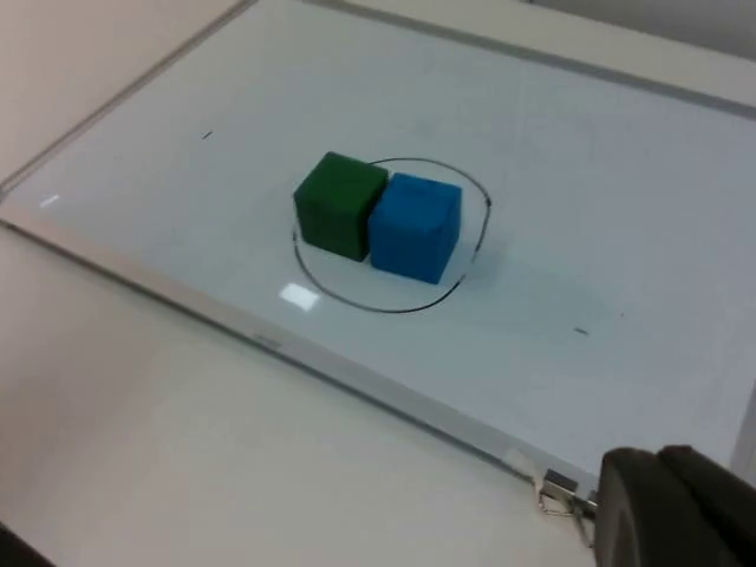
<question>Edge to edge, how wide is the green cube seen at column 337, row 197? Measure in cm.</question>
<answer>5.4 cm or so.</answer>
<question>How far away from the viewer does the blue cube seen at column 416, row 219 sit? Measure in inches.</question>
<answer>It's roughly 18.3 in from the lens.</answer>
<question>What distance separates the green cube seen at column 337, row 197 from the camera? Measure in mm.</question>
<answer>Depth: 487 mm.</answer>
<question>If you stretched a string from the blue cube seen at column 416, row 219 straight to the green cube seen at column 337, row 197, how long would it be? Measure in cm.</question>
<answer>I get 6.0 cm.</answer>
